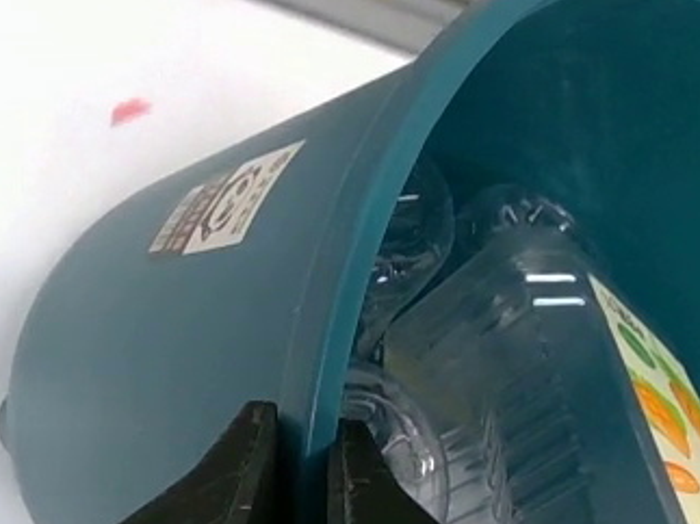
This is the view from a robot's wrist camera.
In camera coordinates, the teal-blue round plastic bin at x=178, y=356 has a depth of 7.2in.
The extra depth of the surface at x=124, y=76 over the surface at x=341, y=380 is 12.3in.
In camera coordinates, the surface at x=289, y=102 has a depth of 19.0in.
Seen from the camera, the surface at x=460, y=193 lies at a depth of 11.0in.
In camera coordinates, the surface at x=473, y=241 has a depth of 10.5in.
